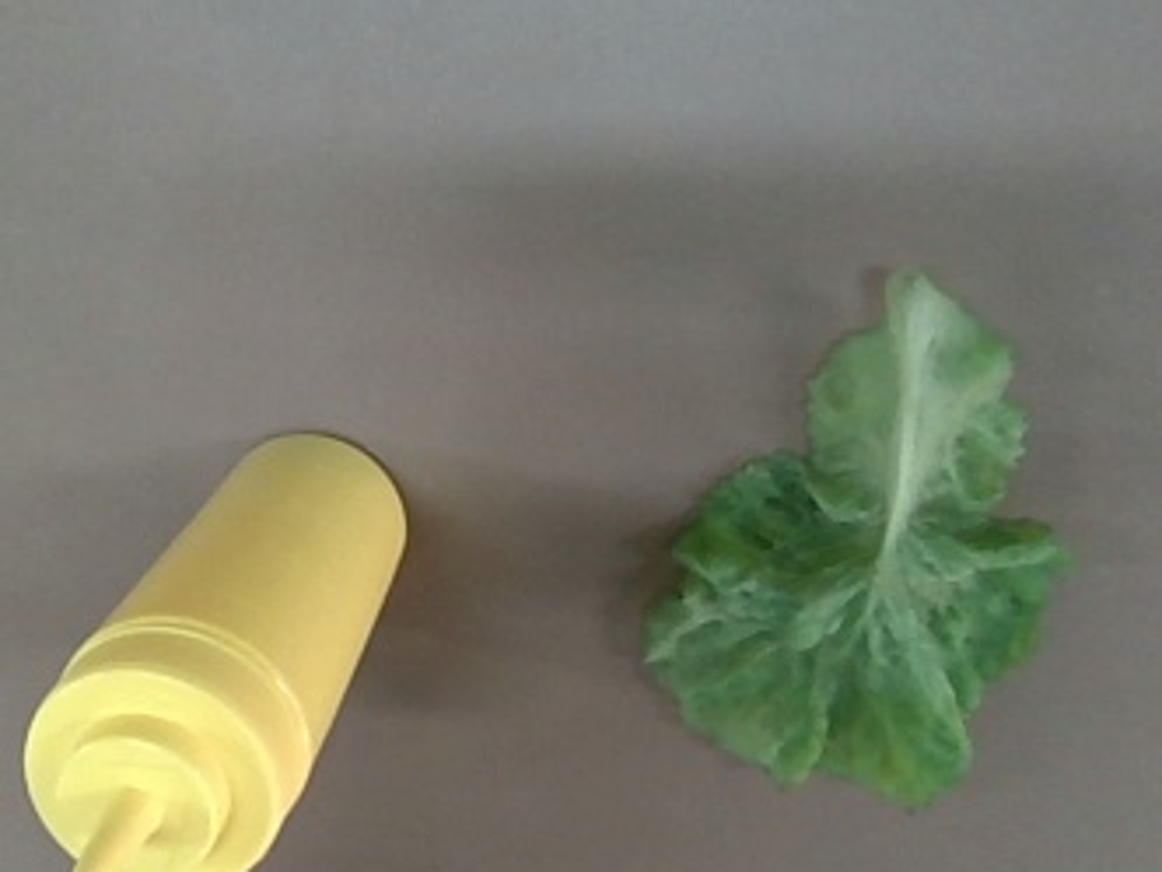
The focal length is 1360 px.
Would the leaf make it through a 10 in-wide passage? Yes.
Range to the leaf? 16.3 in.
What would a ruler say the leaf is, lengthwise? 6.1 in.
